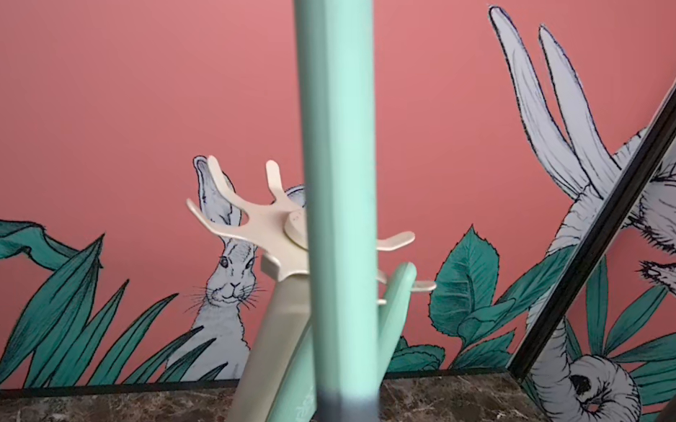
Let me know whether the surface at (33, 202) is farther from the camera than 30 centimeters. Yes
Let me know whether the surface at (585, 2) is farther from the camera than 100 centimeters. No
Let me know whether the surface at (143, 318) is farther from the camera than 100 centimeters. No
